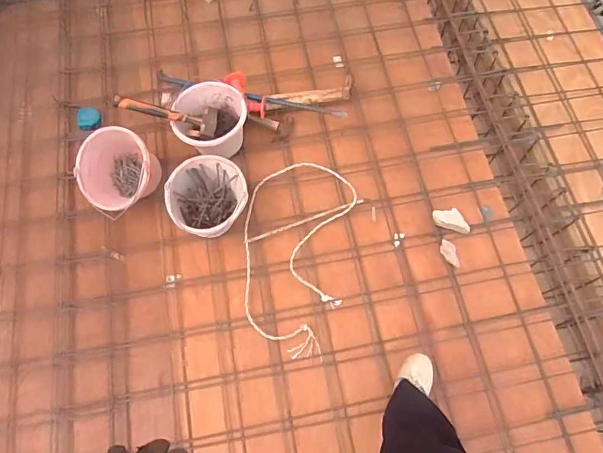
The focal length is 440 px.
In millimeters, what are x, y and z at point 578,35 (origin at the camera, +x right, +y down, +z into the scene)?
(1248, -857, 1949)

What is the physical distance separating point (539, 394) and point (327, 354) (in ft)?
2.043

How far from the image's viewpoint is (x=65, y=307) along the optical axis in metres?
1.361

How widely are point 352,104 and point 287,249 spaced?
2.088ft

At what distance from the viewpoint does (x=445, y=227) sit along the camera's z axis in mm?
1439

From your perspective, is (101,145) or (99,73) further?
(99,73)

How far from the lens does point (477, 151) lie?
64.51 inches

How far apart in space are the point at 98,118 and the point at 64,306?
0.706 m

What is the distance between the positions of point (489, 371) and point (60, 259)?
4.544 ft

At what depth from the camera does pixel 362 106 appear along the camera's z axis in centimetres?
169.0

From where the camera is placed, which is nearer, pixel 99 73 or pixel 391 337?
pixel 391 337

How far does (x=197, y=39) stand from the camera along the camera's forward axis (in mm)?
1835

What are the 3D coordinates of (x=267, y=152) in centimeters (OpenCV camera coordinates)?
(-12.3, -26.9, 159.4)

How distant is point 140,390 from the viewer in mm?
1266

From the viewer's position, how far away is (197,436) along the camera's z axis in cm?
123.1

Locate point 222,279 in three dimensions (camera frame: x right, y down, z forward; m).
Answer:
(-0.254, 0.170, 1.394)

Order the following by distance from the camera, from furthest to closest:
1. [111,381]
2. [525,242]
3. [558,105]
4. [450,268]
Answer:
[558,105], [525,242], [450,268], [111,381]

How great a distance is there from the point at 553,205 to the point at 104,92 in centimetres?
170.4

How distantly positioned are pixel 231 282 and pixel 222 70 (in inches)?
36.08

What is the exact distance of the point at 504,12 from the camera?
197.1 centimetres

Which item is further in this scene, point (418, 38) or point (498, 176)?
point (418, 38)

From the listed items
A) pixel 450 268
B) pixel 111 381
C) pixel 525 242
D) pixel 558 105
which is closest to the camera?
pixel 111 381

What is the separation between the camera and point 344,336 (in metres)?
1.329
